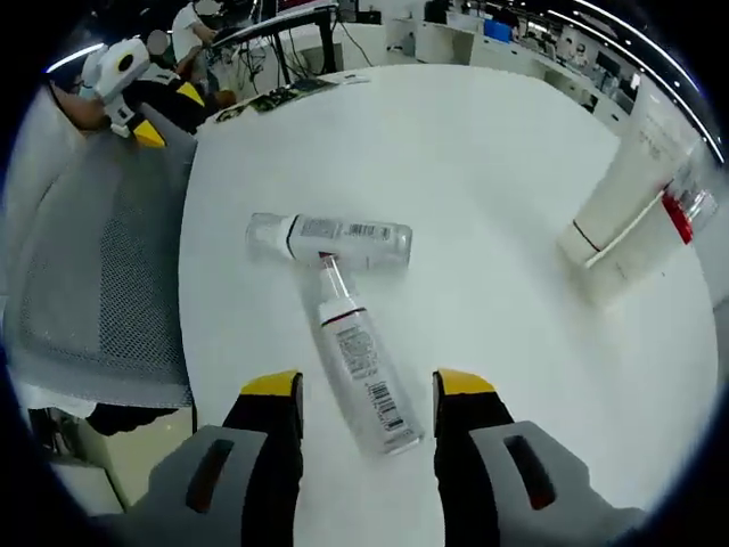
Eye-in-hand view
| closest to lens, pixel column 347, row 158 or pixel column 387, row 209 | Pixel column 387, row 209 |
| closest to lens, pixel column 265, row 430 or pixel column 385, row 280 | Pixel column 265, row 430 |
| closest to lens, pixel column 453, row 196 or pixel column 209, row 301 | Pixel column 209, row 301 |
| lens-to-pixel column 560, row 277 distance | 7in |
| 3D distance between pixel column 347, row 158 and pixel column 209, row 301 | 8in |
